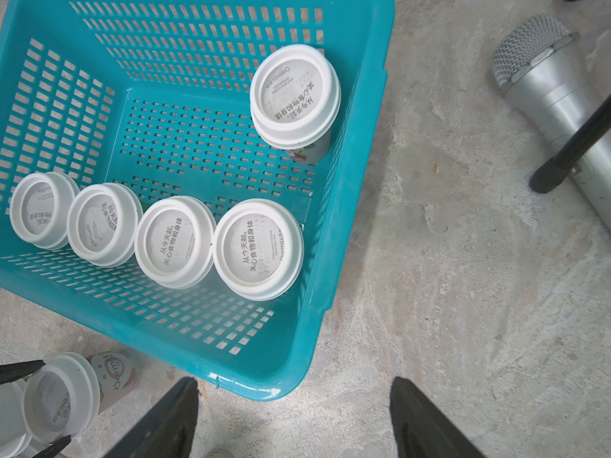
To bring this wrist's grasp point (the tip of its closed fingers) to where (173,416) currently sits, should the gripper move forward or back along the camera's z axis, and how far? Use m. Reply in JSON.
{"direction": "back", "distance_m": 0.024}

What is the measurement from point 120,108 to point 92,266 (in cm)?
20.0

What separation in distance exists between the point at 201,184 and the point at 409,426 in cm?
28.8

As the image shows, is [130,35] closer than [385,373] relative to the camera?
No

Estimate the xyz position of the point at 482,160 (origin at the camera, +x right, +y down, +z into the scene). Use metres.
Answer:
(0.160, -0.057, 0.244)

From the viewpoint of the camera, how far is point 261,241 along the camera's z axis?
0.20 m

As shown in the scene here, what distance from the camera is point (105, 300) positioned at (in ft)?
0.66

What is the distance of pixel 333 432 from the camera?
0.24 meters

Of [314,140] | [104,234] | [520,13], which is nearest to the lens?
[314,140]

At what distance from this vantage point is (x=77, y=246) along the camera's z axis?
0.22 m

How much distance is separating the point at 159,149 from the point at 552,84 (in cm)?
38.2

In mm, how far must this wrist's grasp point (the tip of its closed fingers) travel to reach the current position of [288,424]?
199

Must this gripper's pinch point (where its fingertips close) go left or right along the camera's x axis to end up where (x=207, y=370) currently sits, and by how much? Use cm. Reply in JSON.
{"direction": "left", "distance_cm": 6.0}

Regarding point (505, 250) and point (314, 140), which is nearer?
point (314, 140)

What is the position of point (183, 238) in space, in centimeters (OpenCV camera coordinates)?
(-10.4, 0.8, 21.3)

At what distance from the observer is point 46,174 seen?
241 millimetres

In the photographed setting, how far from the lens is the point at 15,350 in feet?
1.07

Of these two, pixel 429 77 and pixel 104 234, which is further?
pixel 429 77

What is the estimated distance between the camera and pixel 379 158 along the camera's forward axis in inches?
10.33

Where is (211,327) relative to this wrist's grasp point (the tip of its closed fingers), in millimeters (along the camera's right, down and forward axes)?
(-72, 19, 107)

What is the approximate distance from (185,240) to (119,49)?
22.9 centimetres

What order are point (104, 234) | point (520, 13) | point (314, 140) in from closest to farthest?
point (314, 140)
point (104, 234)
point (520, 13)

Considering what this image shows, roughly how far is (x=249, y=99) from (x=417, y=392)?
0.30 m

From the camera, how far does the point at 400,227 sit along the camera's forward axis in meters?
0.25

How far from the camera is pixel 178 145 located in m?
0.31

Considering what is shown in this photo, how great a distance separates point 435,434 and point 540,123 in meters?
0.26

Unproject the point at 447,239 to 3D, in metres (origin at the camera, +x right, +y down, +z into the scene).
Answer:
(0.129, 0.010, 0.241)
